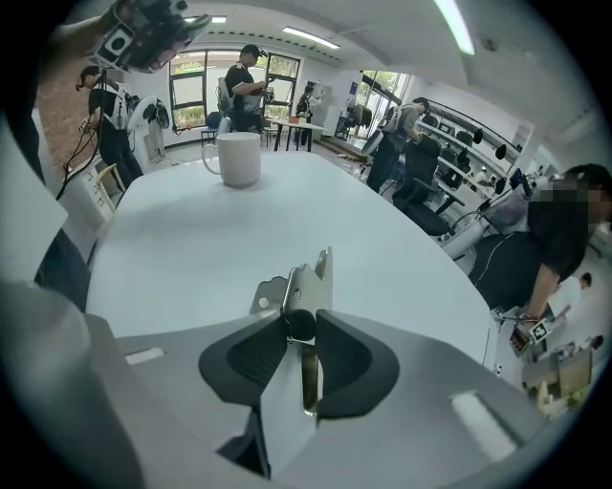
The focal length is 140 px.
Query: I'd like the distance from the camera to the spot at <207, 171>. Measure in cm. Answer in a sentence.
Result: The estimated depth of the spot at <207, 171> from the camera is 30 cm.
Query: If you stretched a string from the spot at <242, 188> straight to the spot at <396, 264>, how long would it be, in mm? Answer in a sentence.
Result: The 3D distance between the spot at <242, 188> and the spot at <396, 264> comes to 306 mm.
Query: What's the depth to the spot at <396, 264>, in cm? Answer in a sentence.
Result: The range from the camera to the spot at <396, 264> is 20 cm.
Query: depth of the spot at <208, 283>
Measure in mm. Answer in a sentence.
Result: From the lens, the spot at <208, 283> is about 135 mm away.
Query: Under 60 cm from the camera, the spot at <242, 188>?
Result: yes
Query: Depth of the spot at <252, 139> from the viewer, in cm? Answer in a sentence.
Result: Seen from the camera, the spot at <252, 139> lies at a depth of 21 cm.
